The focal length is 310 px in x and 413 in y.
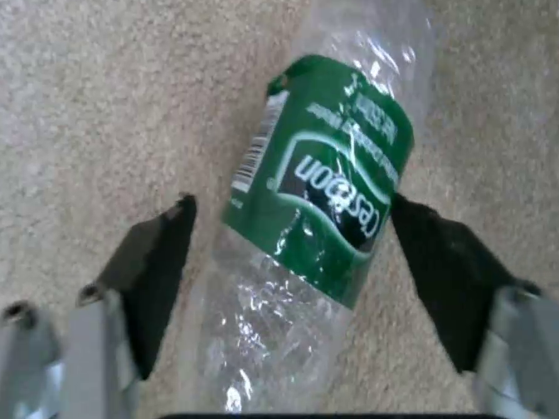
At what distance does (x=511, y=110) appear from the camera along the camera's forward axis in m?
0.180

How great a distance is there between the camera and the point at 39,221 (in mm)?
134

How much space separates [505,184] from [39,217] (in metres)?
0.243

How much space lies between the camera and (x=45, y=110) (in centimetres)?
13.5

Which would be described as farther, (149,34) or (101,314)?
(149,34)

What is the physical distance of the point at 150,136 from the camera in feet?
0.472

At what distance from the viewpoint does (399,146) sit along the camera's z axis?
0.377 ft

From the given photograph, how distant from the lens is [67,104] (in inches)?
5.40

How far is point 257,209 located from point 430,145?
113 mm

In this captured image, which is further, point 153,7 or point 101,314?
point 153,7

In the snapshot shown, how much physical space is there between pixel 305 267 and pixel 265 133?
0.134ft

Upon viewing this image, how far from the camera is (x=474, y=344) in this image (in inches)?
3.42

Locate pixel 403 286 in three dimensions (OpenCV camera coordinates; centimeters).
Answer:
(6.7, 3.1, 16.7)

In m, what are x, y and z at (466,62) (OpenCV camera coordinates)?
(0.105, -0.062, 0.175)

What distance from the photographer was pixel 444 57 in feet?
0.566

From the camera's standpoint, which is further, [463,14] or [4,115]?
[463,14]

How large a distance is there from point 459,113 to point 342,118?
0.352 feet

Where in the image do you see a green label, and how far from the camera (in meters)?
(321,183), 0.105 meters
